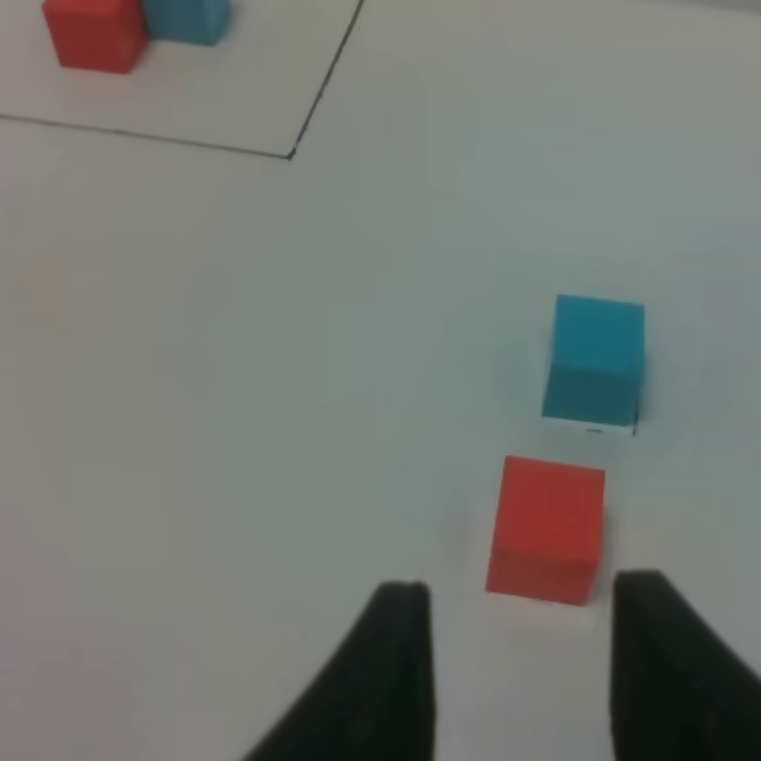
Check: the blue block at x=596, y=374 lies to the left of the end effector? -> No
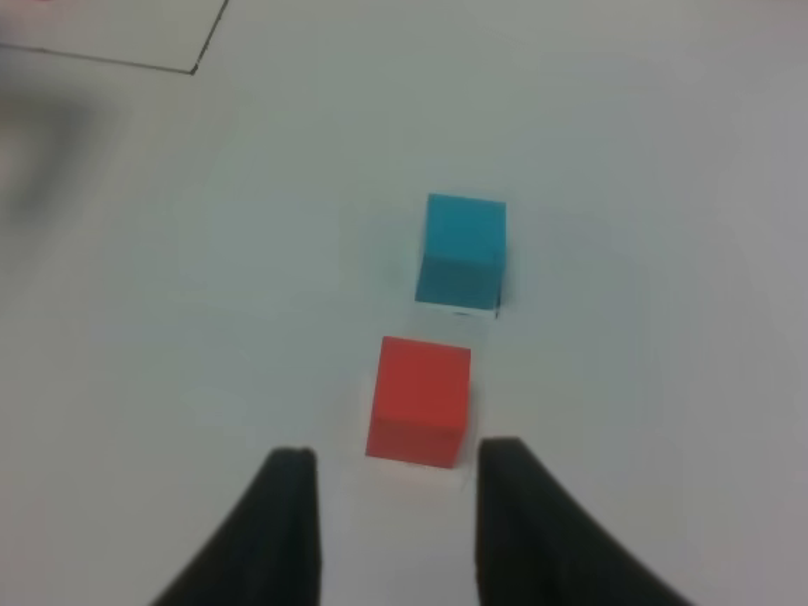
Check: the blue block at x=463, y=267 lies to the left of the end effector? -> No
